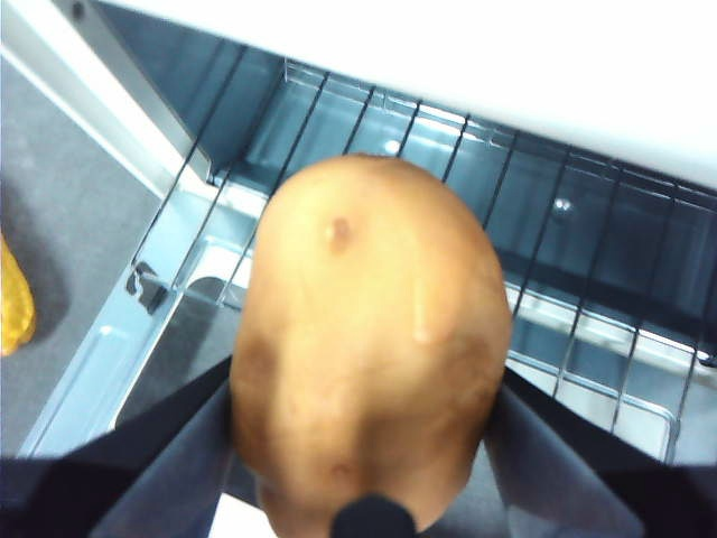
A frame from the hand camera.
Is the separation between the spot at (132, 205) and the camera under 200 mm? no
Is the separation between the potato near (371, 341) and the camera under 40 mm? no
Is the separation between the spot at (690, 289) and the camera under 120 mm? no
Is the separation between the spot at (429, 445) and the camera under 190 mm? yes
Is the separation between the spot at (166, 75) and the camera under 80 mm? no
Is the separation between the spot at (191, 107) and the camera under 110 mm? no
